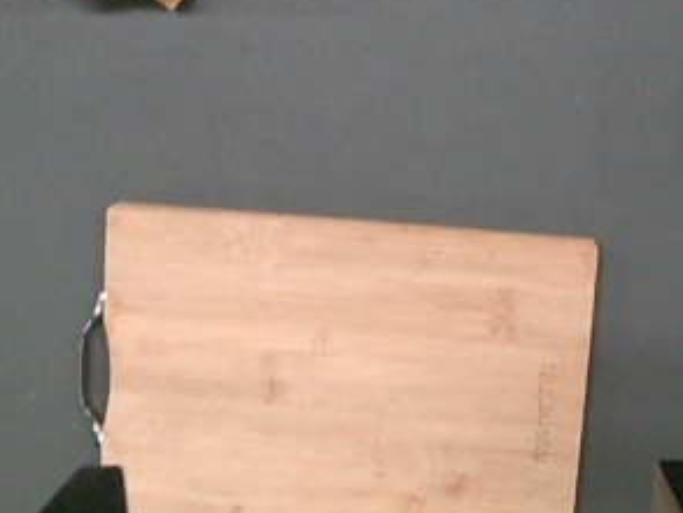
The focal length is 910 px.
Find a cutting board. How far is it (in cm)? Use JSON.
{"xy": [339, 390], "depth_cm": 61.7}
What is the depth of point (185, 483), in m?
0.631
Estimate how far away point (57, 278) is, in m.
0.625
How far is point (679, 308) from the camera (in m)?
0.613
